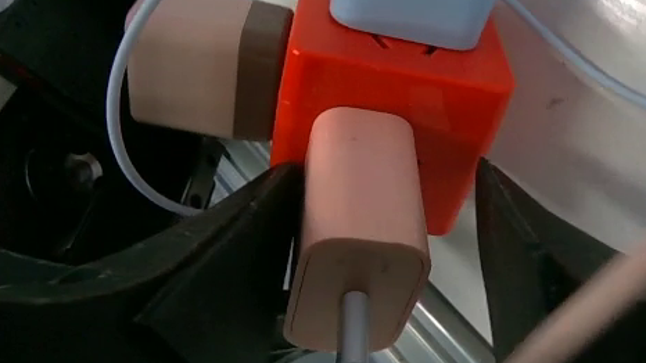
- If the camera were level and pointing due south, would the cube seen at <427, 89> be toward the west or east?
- west
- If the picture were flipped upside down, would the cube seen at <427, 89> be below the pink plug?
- yes
